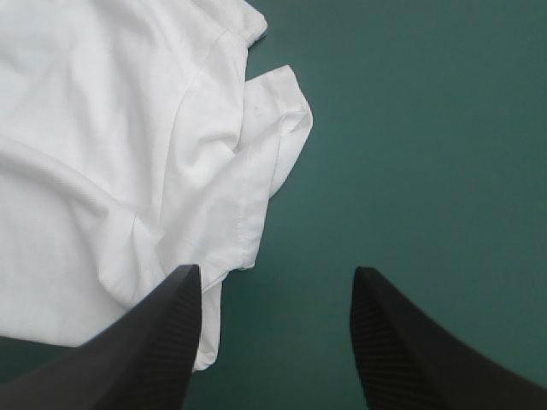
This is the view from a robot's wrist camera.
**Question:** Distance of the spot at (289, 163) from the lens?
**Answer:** I'd say 30.9cm.

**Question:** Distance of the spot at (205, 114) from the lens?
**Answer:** I'd say 29.3cm.

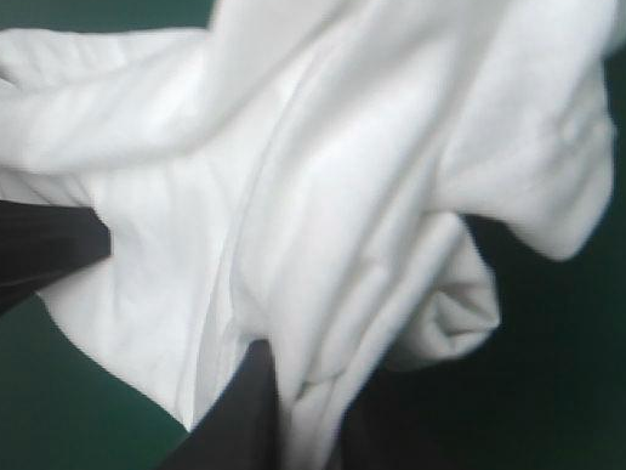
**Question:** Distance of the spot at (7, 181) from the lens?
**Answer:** I'd say 29.1cm.

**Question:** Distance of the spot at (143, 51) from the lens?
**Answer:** I'd say 23.1cm.

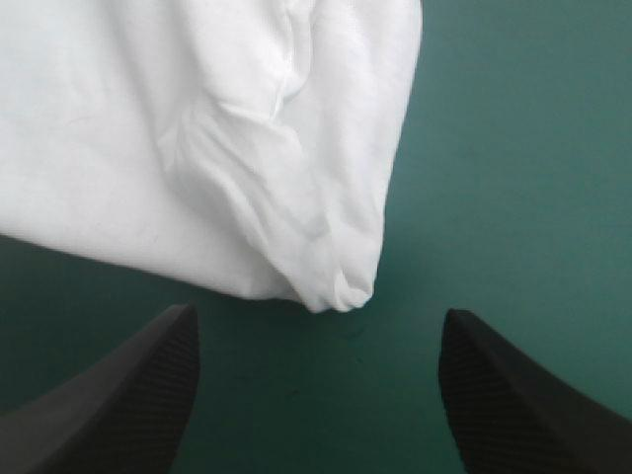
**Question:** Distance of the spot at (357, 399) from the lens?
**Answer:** I'd say 18.1cm.

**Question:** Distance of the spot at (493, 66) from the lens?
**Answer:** I'd say 17.7cm.

